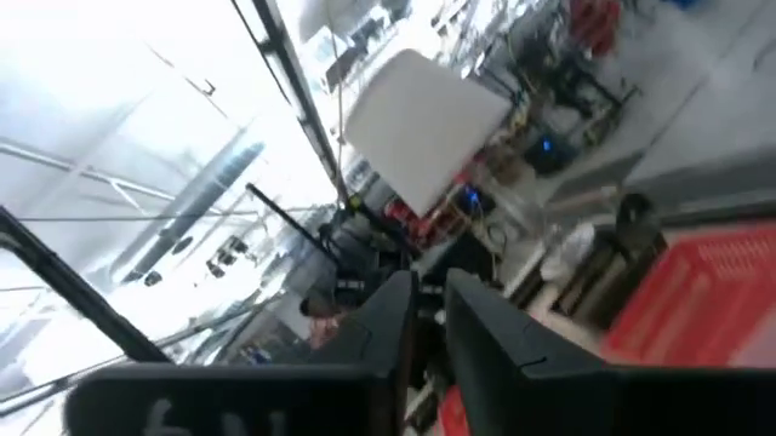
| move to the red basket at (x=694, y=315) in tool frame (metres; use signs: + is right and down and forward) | (0.309, 0.182, 0.251) |
